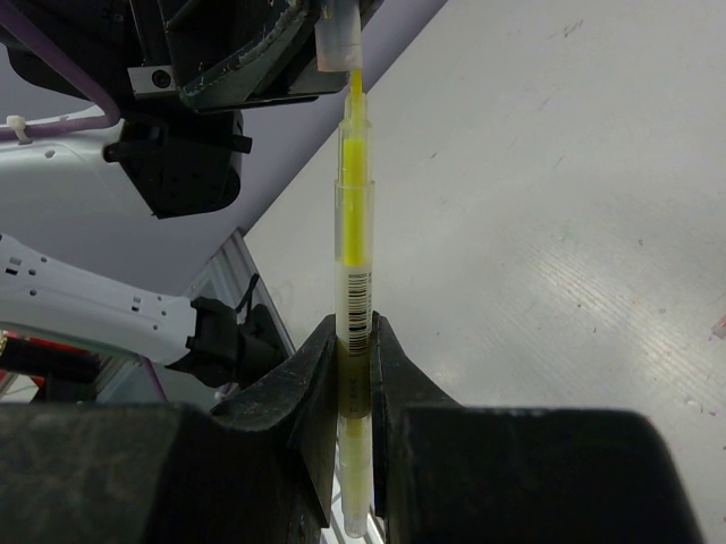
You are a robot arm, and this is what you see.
Input: Estimate depth: pixel (245,271).
Output: 73.2 centimeters.
Input: What's the 3D distance pixel (10,248) to pixel (245,271)?
Output: 37.4 centimeters.
Input: What is the distance between pixel (545,509) and pixel (647,203), measured point to point?
Output: 44.5 centimeters.
Input: Please tell me the depth of pixel (647,203) as seen from the camera.
Output: 39.8 centimeters.
